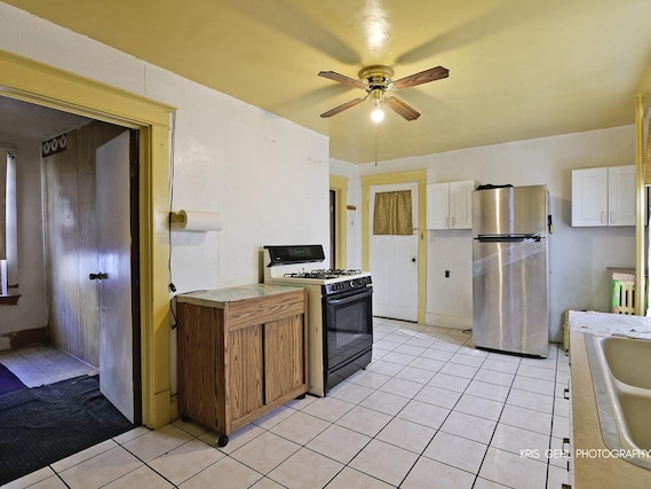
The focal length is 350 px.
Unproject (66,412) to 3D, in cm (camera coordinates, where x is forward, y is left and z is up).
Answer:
(259, 187, -122)

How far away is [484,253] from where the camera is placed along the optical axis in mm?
3706

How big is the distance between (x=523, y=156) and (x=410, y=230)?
1.69m

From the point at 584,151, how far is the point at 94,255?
5.11m

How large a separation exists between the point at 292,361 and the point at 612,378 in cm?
204

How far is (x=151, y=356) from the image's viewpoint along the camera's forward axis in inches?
93.9

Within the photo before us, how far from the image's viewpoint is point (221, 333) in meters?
2.18

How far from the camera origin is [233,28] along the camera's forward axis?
1.92m

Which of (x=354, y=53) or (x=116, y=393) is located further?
(x=116, y=393)

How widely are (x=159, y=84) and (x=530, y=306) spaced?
3.82 meters

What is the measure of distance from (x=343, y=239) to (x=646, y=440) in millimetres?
4311

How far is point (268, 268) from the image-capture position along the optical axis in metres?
3.08

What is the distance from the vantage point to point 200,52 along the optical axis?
219cm

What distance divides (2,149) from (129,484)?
4084 mm

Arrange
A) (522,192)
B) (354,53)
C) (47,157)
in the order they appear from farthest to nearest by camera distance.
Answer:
(47,157)
(522,192)
(354,53)

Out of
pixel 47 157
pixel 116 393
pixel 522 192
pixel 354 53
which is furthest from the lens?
pixel 47 157

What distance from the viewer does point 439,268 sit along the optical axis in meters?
4.71

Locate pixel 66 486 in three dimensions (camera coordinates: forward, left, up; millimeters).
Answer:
(1836, 1328, -1243)

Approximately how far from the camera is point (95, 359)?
11.3 feet

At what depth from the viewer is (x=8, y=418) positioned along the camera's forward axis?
250 cm

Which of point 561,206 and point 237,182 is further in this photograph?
point 561,206

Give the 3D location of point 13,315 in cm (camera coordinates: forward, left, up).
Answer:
(408, 354, -81)

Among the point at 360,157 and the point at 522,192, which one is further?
the point at 360,157
